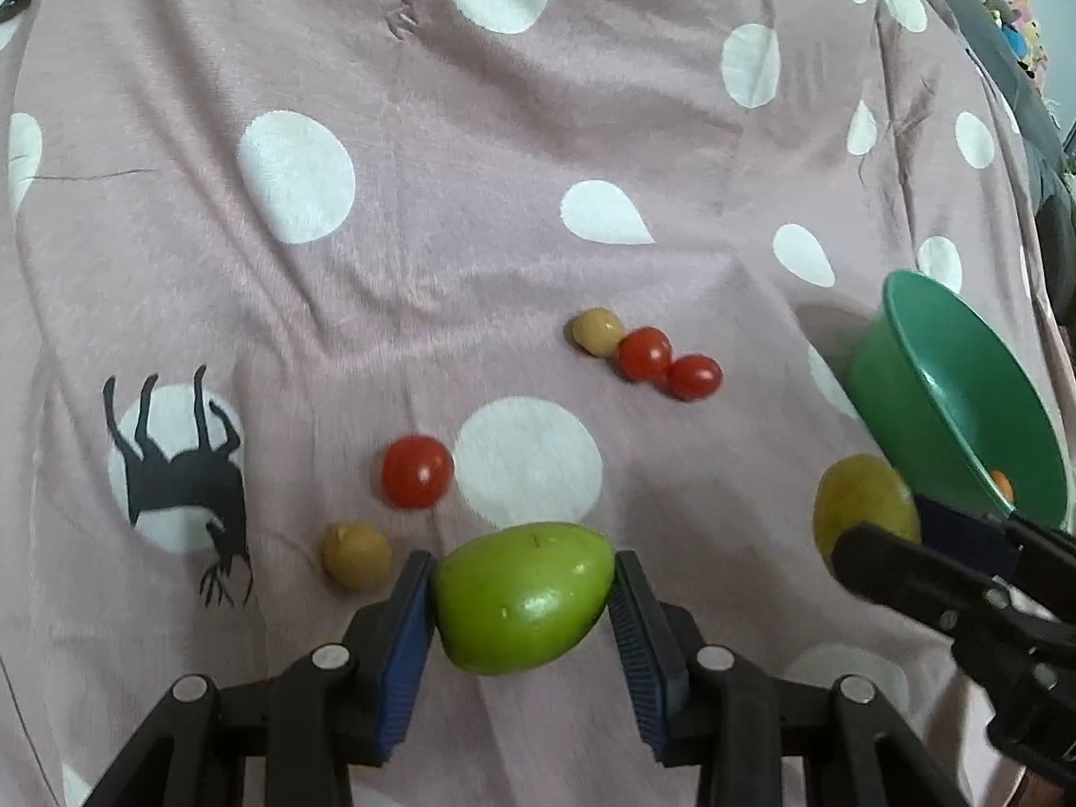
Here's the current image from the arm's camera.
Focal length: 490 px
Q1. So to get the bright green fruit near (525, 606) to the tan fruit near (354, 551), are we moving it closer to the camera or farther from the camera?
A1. farther

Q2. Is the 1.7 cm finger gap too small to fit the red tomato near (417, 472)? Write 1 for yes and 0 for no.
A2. 1

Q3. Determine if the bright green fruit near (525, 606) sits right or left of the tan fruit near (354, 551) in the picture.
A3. right

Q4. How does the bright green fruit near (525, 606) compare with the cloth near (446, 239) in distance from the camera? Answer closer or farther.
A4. closer

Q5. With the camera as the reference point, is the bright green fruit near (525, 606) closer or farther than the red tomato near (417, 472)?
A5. closer

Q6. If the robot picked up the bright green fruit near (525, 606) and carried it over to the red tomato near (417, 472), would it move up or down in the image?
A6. up

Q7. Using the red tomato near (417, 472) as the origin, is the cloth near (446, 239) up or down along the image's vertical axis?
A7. up

